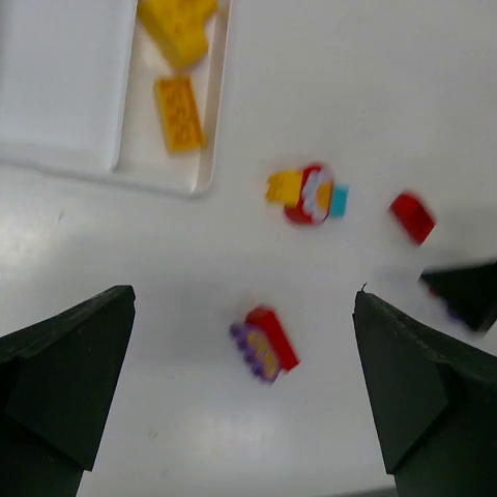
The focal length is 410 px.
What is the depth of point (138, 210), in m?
0.367
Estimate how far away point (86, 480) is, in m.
0.348
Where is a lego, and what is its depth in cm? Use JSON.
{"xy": [176, 97], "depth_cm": 36.1}
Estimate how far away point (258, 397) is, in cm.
41.7
